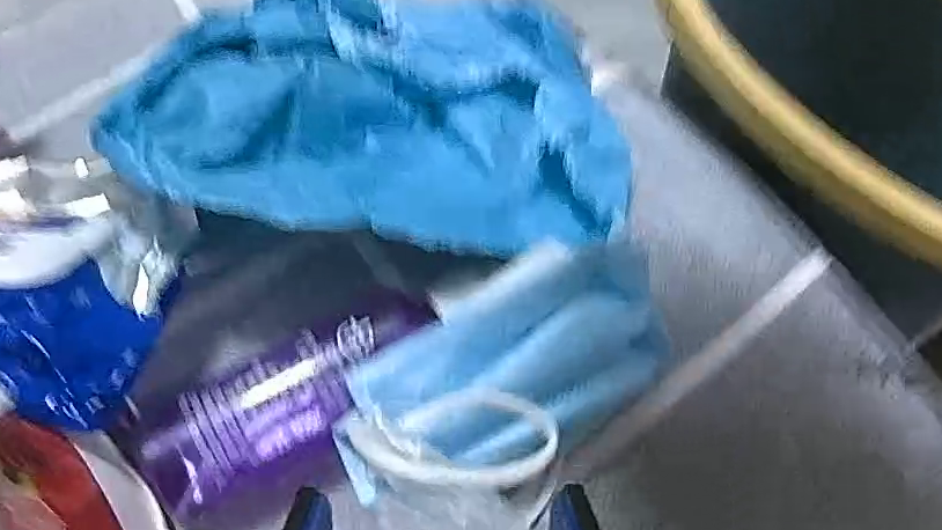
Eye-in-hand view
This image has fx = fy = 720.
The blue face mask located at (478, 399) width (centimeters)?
5.0 cm wide.

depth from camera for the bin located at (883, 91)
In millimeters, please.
377 mm or so.

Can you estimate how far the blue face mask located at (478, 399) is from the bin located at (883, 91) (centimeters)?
Straight line: 38.2 cm.

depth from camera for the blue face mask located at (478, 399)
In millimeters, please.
187 mm.

